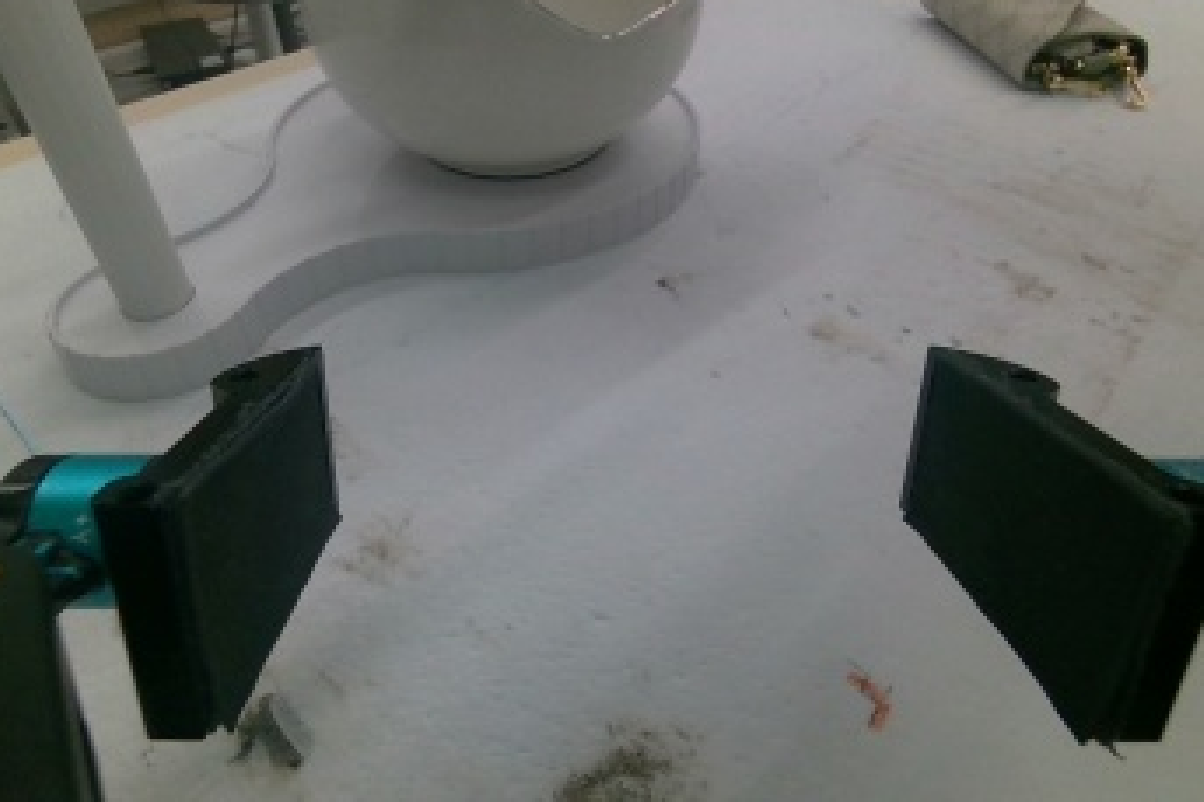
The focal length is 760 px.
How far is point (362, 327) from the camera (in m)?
0.23
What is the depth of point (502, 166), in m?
0.25
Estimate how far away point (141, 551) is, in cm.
6.8
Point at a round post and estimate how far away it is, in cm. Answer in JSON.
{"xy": [75, 134], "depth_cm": 17.7}
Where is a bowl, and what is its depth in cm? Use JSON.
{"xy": [502, 57], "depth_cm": 21.3}
